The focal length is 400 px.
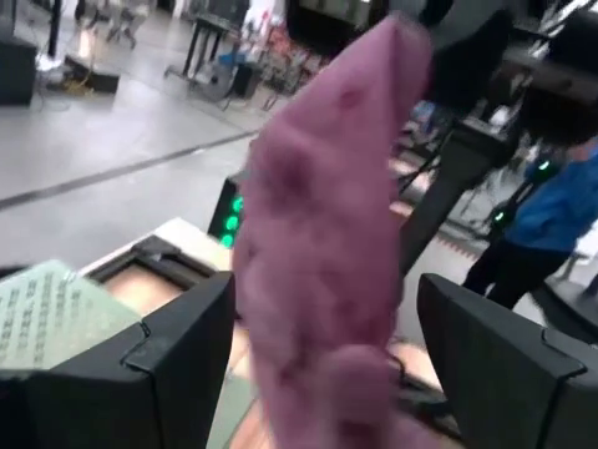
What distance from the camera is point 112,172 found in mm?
2673

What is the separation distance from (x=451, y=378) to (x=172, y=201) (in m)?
2.713

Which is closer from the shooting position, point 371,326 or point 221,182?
point 371,326

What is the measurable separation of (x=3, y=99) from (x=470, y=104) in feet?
11.379

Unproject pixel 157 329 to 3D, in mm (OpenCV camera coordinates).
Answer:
(-25, 19, 72)

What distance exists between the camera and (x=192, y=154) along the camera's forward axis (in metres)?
3.480

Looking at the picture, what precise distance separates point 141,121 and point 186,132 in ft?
1.357

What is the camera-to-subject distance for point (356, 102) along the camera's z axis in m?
0.118

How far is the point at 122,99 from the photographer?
398.8cm

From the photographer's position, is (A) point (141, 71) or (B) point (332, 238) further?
(A) point (141, 71)

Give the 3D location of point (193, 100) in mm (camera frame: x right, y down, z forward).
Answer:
(-1298, -1526, 4952)

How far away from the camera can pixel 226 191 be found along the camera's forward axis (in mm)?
2123

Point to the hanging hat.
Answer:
(327,237)

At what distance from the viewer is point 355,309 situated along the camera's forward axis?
0.105 meters

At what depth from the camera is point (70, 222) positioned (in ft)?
6.731

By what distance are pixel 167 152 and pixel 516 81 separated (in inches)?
130.52

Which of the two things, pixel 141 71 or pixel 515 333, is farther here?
pixel 141 71

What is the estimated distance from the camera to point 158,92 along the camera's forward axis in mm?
4653
